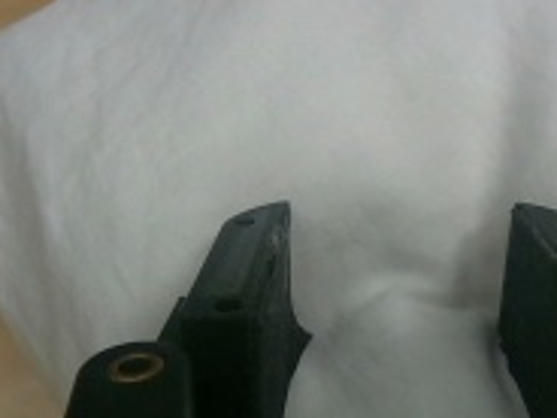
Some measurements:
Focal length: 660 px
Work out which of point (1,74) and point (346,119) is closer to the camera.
point (346,119)
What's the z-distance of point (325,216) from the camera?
5.3 in
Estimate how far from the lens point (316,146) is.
5.5 in
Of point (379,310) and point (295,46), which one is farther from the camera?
point (295,46)
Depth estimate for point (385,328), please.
4.8 in
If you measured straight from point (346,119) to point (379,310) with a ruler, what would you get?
1.7 in
